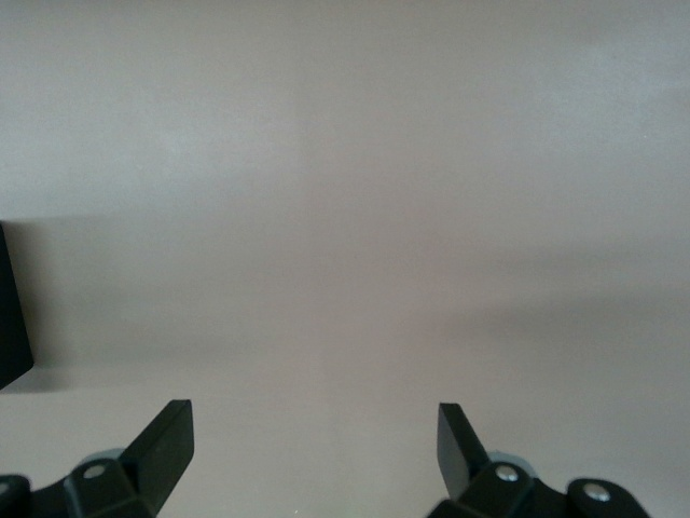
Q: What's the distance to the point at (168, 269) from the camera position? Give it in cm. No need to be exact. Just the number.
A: 57
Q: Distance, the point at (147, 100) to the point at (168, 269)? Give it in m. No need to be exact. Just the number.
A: 0.22
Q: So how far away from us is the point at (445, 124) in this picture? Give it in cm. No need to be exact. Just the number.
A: 51
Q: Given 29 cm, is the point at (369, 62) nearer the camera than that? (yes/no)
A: No.
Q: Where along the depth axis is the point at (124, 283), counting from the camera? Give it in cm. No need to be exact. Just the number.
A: 58
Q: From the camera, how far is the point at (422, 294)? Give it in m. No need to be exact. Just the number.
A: 0.55
